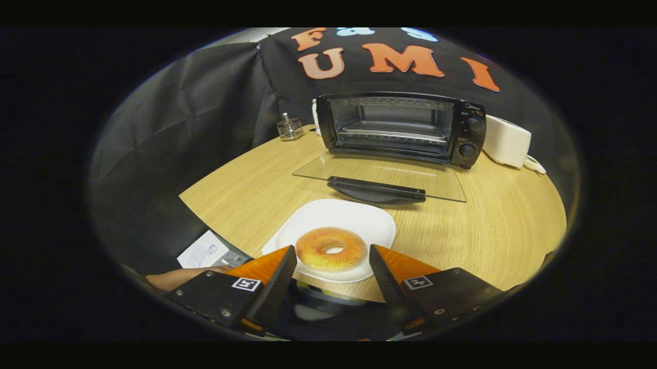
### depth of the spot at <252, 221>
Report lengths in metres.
0.271

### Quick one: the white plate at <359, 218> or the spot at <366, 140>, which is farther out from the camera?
spot at <366, 140>

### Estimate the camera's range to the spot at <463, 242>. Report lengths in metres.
0.172

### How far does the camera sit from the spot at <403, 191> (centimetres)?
22.3

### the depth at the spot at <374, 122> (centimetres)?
48.5

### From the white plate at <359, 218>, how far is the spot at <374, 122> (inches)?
15.6

